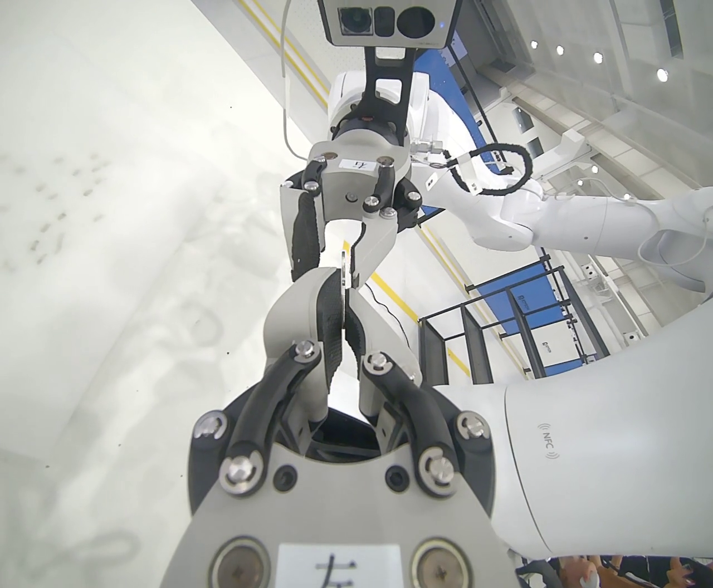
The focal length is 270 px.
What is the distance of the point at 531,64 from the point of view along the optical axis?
4.960m

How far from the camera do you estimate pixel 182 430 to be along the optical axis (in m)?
0.197

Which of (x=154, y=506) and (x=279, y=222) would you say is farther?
(x=279, y=222)

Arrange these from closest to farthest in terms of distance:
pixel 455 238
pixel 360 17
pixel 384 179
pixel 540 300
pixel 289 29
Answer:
1. pixel 360 17
2. pixel 384 179
3. pixel 289 29
4. pixel 540 300
5. pixel 455 238

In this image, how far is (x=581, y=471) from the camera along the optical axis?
0.853 feet

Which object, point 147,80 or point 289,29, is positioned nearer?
point 147,80

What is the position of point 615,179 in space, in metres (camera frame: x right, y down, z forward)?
(4.673, -2.003, 4.277)

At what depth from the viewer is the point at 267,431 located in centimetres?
6.8

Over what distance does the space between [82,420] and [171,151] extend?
10.08 inches

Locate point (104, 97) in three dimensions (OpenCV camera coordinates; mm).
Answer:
(-227, -184, 226)

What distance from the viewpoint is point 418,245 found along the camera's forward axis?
3.202 m

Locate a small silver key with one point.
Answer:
(344, 280)

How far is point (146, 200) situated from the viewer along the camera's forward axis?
0.757ft

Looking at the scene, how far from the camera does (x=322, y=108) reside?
2658mm

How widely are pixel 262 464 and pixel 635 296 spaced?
625.0cm

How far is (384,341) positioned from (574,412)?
0.337m

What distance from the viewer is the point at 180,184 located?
0.871ft

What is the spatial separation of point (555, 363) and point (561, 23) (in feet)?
18.009
